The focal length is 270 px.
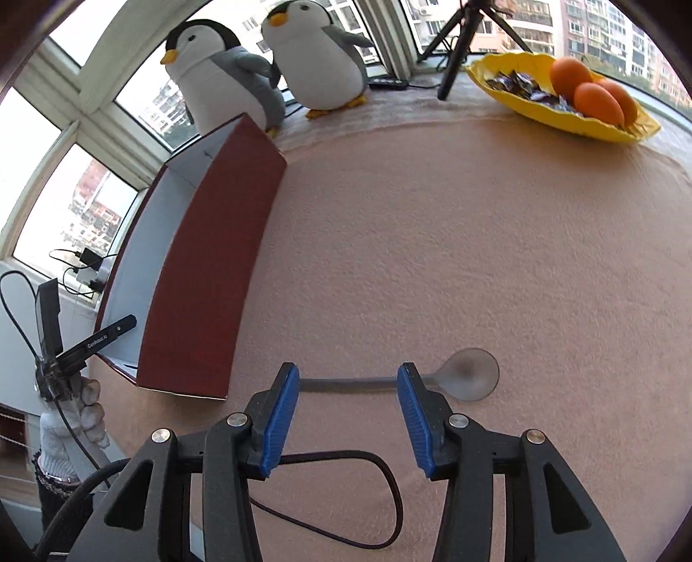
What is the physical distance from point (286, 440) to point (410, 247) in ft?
0.64

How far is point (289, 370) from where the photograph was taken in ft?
0.34

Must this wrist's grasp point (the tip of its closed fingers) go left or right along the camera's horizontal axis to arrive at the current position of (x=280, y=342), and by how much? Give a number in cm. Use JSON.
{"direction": "left", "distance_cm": 6.1}

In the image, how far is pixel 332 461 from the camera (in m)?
0.18

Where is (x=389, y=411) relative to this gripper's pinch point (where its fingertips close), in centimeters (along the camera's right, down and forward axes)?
(3.0, 4.4, 5.0)

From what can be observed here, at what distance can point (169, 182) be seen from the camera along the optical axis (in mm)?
326

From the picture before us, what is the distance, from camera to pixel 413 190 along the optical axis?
23.8 cm

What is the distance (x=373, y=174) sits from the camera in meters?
0.26

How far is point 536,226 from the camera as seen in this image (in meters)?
0.18

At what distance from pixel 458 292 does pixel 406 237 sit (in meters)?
0.07

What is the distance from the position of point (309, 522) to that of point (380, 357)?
0.16 metres

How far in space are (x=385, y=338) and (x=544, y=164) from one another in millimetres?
242

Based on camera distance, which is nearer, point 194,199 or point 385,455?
point 385,455

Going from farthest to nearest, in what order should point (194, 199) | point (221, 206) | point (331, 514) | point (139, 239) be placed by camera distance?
point (139, 239) > point (221, 206) > point (194, 199) > point (331, 514)

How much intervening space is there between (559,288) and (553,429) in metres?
0.10

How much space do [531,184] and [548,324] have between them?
0.451ft

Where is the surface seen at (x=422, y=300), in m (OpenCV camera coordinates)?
(0.058, 0.000, 0.199)

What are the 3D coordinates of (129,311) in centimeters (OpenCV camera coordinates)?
(-30.0, 1.4, 27.9)

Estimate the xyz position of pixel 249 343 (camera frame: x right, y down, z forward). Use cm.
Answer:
(-9.5, 4.2, 24.6)

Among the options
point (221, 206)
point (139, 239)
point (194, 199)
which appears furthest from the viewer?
point (139, 239)

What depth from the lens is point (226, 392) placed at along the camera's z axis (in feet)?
0.76

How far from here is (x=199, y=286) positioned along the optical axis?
0.687ft

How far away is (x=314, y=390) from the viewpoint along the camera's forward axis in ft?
0.68

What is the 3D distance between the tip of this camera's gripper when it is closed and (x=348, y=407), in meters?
0.08

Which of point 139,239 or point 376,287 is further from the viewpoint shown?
point 139,239

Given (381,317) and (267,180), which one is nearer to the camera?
(381,317)

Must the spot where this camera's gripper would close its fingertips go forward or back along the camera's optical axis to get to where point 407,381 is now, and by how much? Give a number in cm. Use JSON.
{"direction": "back", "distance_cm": 3.0}
